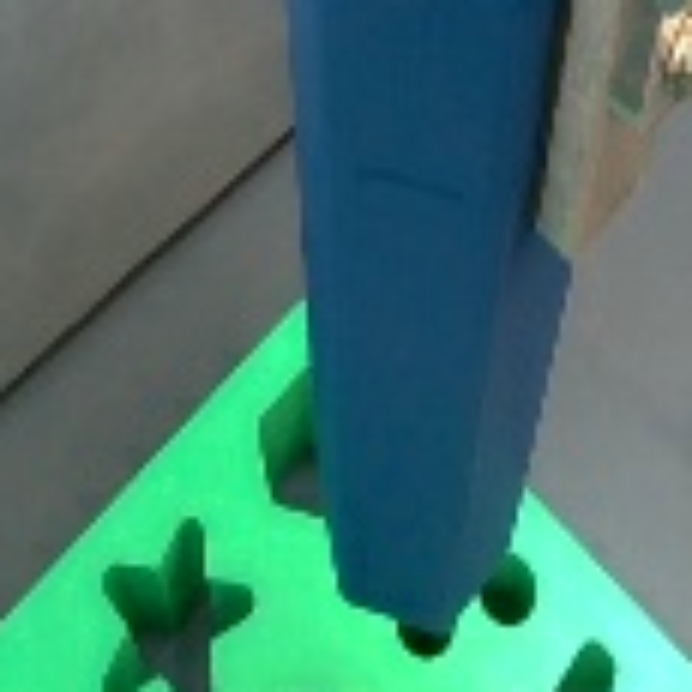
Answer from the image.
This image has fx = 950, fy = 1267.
the spot at pixel (69,63) camera depth (cm): 43.2
the spot at pixel (352,303) distance from viewpoint (cm): 15.6
depth of the spot at pixel (388,622) (cm): 34.4
Euclidean the spot at pixel (327,51)–the spot at pixel (388,622) (cm): 24.5
the spot at pixel (327,51)-the spot at pixel (568,346) closer to camera: spot at pixel (327,51)
distance from the spot at pixel (568,346) to the spot at pixel (147,364) (cm): 19.9
depth at the spot at pixel (147,364) (cm): 44.7
